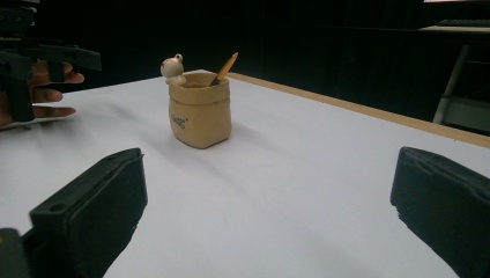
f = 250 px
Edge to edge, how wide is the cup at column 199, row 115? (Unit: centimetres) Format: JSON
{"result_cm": 7.5}
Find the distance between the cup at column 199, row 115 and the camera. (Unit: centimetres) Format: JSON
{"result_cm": 29.1}
